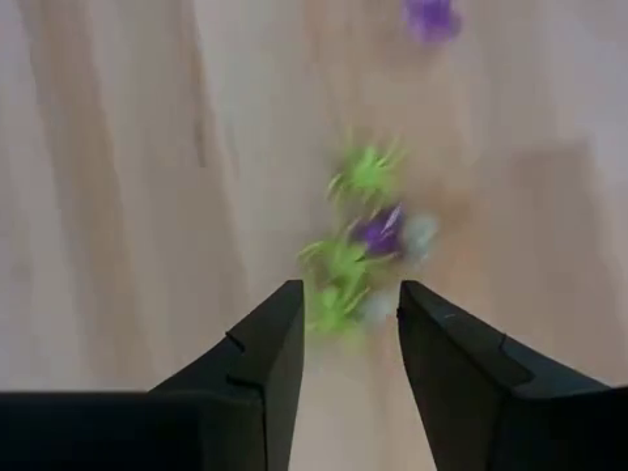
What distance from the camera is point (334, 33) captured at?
0.526ft

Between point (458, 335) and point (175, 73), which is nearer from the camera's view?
point (458, 335)

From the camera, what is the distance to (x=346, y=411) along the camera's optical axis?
0.523ft

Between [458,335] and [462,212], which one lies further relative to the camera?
[462,212]

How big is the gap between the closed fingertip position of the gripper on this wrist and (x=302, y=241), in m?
0.057

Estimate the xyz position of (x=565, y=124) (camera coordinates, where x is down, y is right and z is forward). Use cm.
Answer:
(-4.0, 9.0, 14.9)

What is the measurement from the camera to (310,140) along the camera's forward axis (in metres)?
0.161

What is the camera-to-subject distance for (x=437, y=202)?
15.5 cm

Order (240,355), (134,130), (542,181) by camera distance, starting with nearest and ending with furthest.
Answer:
(240,355) → (542,181) → (134,130)

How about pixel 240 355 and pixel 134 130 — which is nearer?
pixel 240 355

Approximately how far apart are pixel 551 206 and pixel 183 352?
0.488ft

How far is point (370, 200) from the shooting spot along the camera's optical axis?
158 mm

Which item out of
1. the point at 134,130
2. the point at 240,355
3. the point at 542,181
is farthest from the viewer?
the point at 134,130

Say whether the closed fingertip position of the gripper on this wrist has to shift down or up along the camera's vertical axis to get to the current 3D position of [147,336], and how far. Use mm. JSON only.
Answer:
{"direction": "down", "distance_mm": 22}

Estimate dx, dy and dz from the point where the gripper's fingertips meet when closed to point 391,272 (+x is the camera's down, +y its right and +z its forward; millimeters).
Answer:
(-5, 16, 45)

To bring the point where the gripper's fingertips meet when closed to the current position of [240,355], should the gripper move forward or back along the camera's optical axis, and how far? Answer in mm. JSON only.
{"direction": "back", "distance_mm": 42}

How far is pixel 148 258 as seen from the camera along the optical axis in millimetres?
170

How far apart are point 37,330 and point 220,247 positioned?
0.086 metres

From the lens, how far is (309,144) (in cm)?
16.1

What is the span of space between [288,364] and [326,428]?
99 millimetres

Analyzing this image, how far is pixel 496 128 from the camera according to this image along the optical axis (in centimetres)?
15.2

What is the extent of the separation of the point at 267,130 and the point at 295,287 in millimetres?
83

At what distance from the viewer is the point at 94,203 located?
0.173 m

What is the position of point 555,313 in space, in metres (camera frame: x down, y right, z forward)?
(0.028, 0.086, 0.149)

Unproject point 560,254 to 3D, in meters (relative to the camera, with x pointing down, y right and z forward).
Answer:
(0.007, 0.088, 0.149)

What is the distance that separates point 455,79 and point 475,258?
0.217 feet
